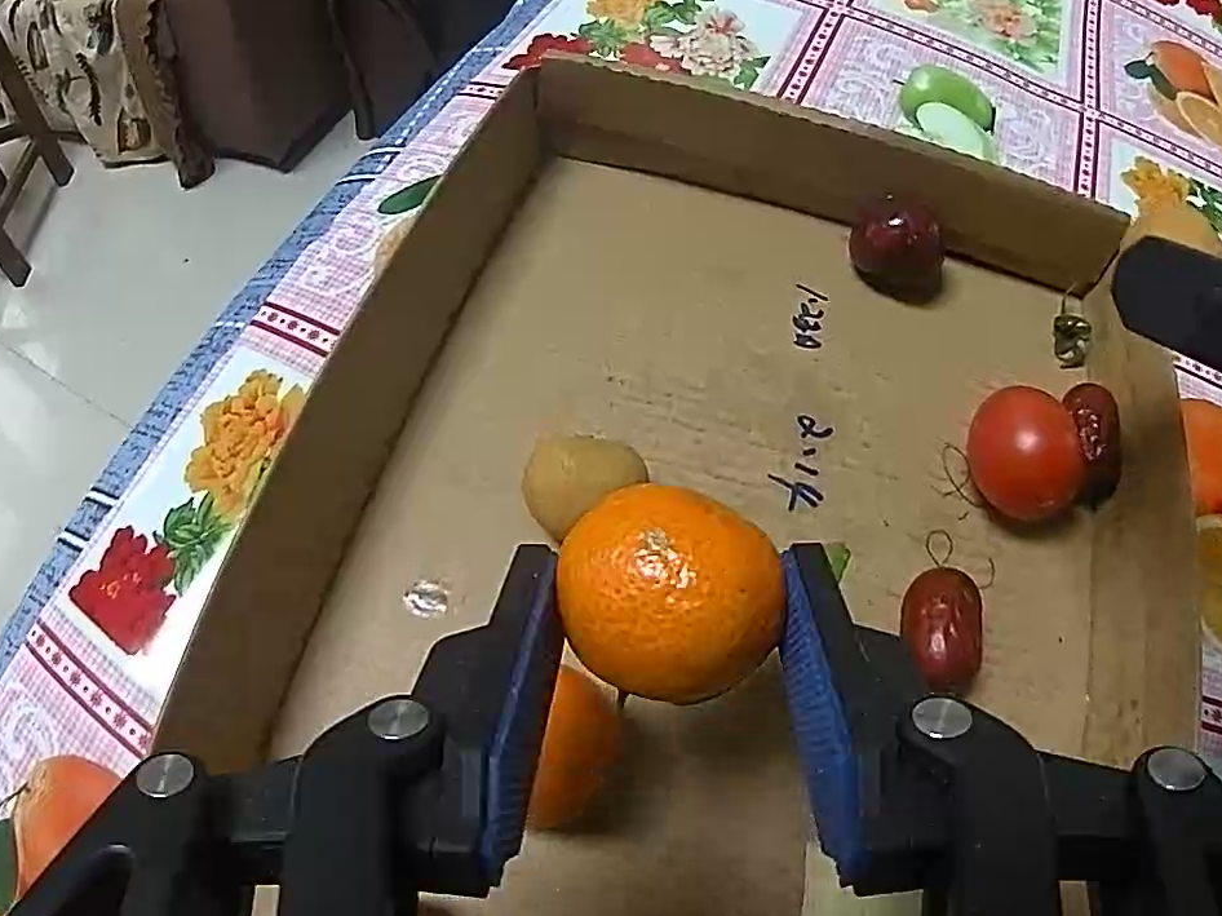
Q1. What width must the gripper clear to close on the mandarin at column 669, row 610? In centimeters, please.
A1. 3.2 centimeters

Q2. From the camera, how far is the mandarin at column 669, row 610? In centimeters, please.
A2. 10.1 centimeters

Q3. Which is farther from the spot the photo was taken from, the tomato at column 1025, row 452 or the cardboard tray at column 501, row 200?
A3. the cardboard tray

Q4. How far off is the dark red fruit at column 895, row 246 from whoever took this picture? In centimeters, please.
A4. 22.7 centimeters

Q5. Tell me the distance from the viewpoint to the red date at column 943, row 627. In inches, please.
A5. 6.4 inches

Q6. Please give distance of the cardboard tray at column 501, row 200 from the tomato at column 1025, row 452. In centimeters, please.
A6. 16.6 centimeters

